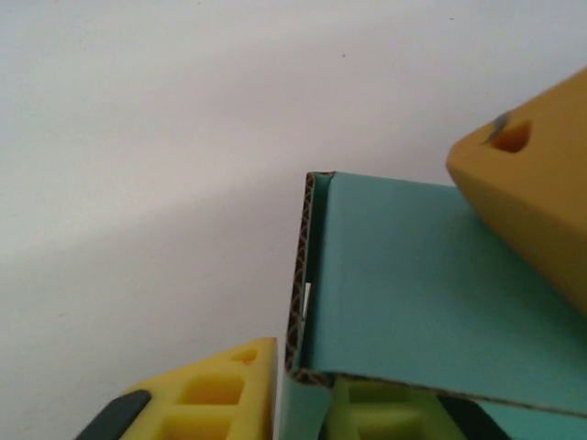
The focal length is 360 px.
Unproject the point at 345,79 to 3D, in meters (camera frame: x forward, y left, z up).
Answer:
(0.265, -0.041, 0.104)

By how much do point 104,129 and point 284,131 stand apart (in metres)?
0.112

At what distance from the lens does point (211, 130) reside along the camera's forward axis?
0.224 m

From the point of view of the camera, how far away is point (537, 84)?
0.267 meters

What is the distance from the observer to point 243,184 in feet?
0.645

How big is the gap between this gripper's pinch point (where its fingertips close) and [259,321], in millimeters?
59

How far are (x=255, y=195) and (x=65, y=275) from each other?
0.096m

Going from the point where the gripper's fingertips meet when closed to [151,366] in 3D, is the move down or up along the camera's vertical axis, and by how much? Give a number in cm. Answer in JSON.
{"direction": "down", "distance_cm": 2.1}

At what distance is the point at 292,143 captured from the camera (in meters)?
0.218

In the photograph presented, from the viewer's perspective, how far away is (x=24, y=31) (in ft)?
0.969

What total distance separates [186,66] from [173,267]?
17.5 cm

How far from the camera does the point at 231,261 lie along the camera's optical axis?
0.546 ft

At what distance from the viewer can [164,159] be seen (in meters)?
0.207

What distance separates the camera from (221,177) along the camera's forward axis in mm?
199

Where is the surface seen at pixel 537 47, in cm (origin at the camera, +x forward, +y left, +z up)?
(30.3, -21.0, 14.7)

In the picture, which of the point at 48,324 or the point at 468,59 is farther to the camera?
the point at 468,59

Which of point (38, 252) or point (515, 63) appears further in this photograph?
point (515, 63)

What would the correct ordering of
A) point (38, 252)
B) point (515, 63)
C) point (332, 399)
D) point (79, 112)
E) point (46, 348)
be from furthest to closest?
point (515, 63) → point (79, 112) → point (38, 252) → point (46, 348) → point (332, 399)

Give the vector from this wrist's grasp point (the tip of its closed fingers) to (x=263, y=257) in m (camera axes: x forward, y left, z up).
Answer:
(0.075, 0.014, 0.017)

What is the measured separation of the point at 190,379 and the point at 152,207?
0.431 ft

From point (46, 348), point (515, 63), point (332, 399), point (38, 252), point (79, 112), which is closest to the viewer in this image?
point (332, 399)

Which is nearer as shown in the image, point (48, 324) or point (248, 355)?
point (248, 355)

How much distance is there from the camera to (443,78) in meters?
0.269

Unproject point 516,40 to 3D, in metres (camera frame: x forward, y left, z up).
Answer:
(0.310, -0.197, 0.156)

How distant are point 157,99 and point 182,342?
171 mm

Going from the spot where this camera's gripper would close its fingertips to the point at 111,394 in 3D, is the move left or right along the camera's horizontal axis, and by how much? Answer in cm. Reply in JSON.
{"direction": "left", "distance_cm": 6.7}

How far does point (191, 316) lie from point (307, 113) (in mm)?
151
